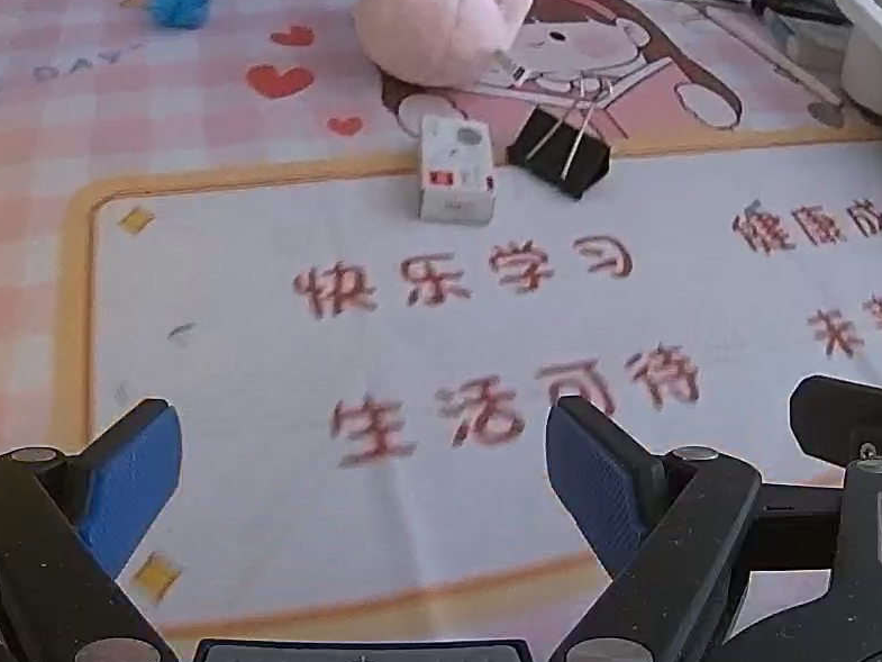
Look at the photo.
Which of the black binder clip or the pink plush toy would a wiper moving upward from the image's bottom border reach sooner? The black binder clip
If you pan a magnifier upward starting at the photo's bottom edge, which of the pink plush toy or the black binder clip does it pass over first? The black binder clip
